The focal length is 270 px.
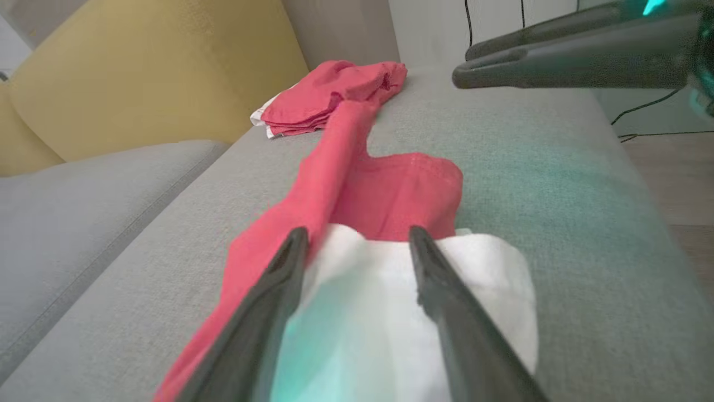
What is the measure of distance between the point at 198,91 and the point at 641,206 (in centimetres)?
70.1

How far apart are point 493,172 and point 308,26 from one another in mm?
704

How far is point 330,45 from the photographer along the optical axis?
2.331ft

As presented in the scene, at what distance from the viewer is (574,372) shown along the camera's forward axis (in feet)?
0.35

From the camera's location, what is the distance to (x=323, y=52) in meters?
0.73

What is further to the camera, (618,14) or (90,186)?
(90,186)

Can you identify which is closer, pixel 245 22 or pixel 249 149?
pixel 249 149

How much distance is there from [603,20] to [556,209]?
3.86 inches

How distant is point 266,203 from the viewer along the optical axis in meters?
0.24

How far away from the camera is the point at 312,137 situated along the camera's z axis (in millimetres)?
321

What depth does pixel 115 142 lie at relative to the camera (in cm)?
81.9

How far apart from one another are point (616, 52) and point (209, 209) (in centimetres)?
30.3

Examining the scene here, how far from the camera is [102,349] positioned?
178 millimetres

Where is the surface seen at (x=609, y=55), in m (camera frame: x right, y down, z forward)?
(0.086, -0.054, 0.088)

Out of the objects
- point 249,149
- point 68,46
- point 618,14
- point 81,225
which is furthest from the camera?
point 68,46

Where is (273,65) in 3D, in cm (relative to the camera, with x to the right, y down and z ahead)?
(-19.5, -34.8, 63.3)

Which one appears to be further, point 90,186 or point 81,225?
point 90,186

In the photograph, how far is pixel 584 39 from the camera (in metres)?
0.09

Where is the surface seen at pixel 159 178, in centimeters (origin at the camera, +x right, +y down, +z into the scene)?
(-35.3, -6.3, 48.1)

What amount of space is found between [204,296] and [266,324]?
0.14 metres

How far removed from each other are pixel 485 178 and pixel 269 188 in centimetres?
18.7

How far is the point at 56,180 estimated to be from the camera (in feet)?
2.21

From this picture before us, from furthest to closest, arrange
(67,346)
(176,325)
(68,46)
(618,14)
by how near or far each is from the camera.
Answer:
(68,46), (67,346), (176,325), (618,14)
